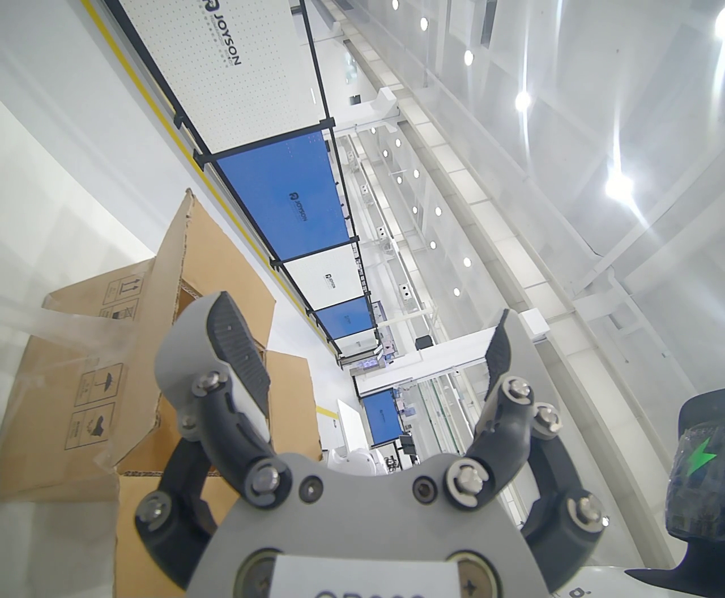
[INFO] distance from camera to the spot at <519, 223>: 4.98m
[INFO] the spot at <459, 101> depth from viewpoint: 5.24m
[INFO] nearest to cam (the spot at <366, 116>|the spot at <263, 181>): the spot at <263, 181>
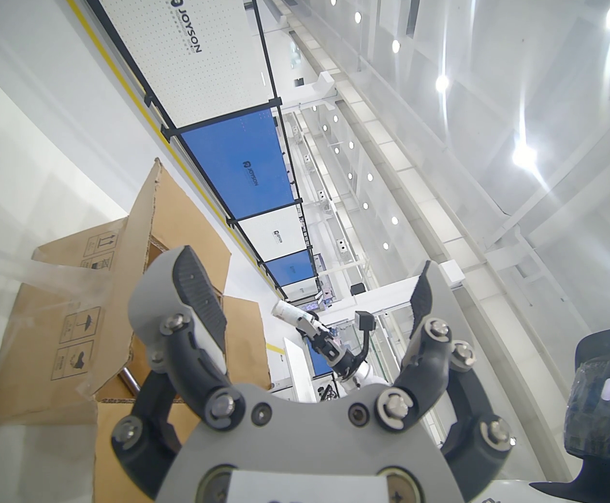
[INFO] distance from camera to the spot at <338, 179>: 7.25m
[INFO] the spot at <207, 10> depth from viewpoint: 1.55m
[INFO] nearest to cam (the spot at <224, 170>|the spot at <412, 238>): the spot at <224, 170>
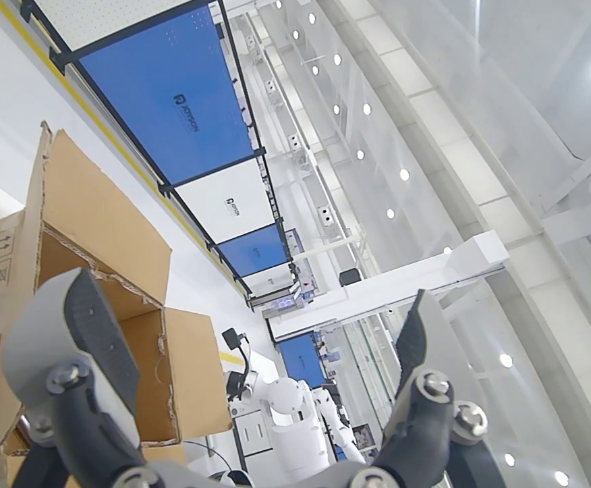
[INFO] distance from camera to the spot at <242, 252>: 4.50m
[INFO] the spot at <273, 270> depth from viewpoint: 5.22m
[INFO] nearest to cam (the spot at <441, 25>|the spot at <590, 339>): the spot at <590, 339>
